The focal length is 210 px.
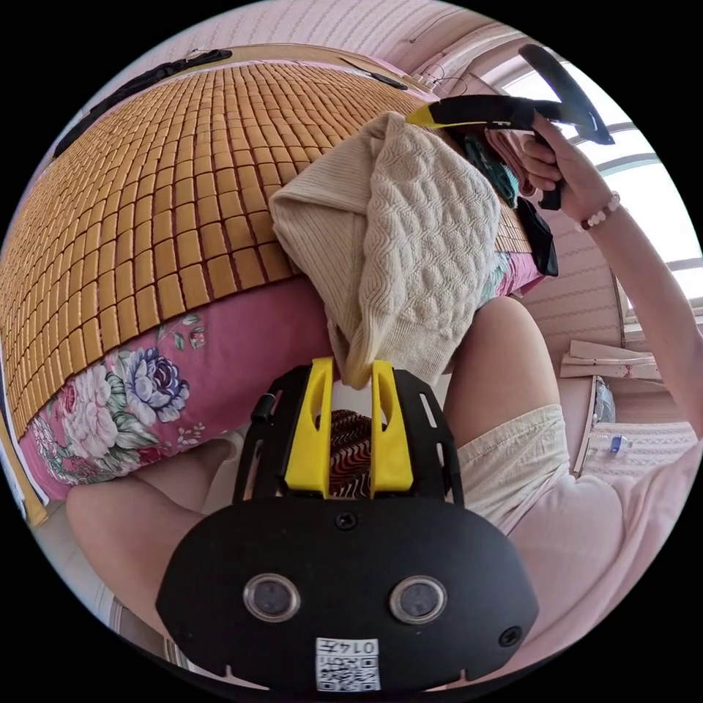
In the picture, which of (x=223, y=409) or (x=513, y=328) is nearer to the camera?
(x=223, y=409)

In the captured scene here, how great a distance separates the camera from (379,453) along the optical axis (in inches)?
2.77

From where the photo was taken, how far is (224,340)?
16.6 centimetres

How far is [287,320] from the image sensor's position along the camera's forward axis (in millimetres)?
187

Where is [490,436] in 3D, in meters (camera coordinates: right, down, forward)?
(0.182, 0.105, 0.230)

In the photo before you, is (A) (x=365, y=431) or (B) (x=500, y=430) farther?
(A) (x=365, y=431)

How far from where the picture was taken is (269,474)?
0.199ft

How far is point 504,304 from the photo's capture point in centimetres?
35.9

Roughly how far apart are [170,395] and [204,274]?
116 millimetres

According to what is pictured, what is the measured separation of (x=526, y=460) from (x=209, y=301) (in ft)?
1.30

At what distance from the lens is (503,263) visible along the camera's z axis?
39.8 centimetres

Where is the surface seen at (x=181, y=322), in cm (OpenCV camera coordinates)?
(-15.9, -3.2, 14.9)

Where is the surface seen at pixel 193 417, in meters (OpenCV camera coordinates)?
(-0.157, 0.058, 0.160)

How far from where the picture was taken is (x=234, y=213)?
0.17 metres

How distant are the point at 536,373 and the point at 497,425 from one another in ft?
0.37

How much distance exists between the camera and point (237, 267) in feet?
0.55

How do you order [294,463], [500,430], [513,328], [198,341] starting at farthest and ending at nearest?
[513,328], [500,430], [198,341], [294,463]

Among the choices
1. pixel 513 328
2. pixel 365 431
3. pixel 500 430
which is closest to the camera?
pixel 500 430

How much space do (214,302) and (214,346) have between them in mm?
42

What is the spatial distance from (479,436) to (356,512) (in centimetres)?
27.0

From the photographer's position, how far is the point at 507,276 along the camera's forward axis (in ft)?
1.34

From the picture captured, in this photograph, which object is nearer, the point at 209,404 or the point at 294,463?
the point at 294,463

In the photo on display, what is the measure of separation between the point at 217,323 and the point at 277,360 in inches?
2.64
